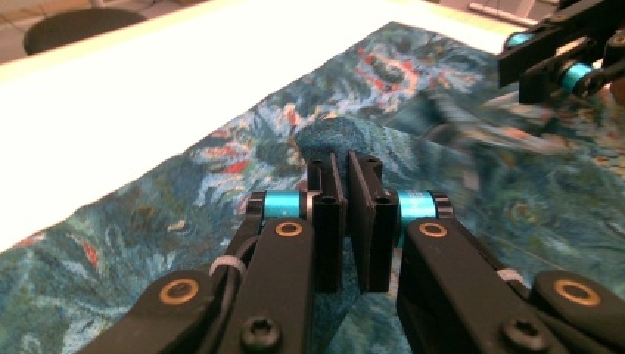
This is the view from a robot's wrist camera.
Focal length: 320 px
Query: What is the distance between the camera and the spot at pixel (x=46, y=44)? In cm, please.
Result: 76.8 centimetres.
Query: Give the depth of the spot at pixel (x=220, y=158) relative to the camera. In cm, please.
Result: 19.6 centimetres.
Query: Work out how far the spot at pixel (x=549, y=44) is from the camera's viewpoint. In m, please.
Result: 0.197 metres.
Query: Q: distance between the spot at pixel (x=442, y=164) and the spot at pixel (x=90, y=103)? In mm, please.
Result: 261 millimetres.
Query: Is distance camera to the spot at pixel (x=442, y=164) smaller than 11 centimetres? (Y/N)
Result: N.
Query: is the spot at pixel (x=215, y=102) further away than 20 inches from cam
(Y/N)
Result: N.
